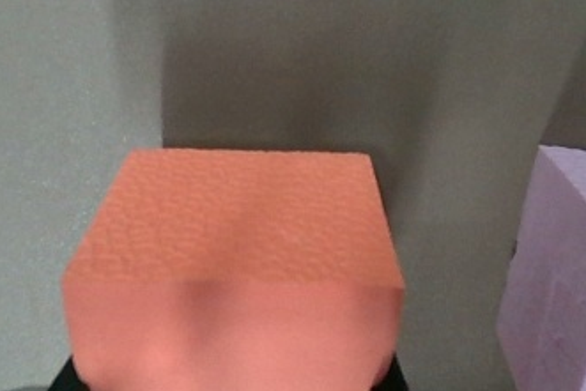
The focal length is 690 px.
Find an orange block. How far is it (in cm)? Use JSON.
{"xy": [234, 280], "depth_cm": 11.6}
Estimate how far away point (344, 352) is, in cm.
12.1
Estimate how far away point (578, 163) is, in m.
0.183
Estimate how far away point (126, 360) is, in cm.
12.2
